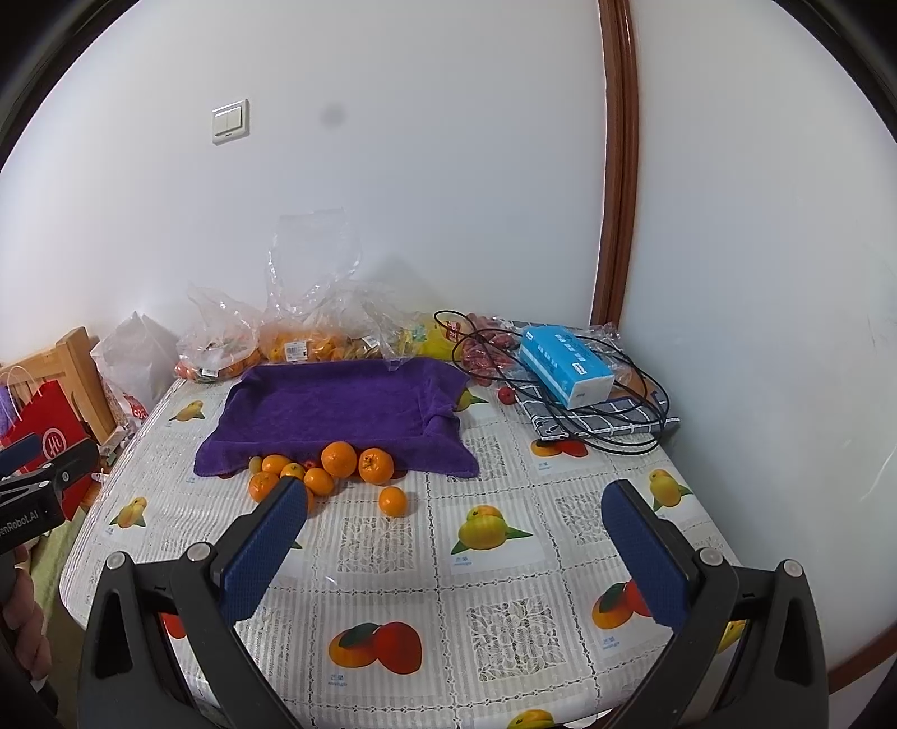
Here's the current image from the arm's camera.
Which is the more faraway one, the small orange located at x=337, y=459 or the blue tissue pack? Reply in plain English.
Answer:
The blue tissue pack lies farther out.
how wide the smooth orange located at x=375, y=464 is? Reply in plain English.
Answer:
Just about 4.2 centimeters.
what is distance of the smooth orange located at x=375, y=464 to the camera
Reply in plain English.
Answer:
Estimated at 38.2 centimeters.
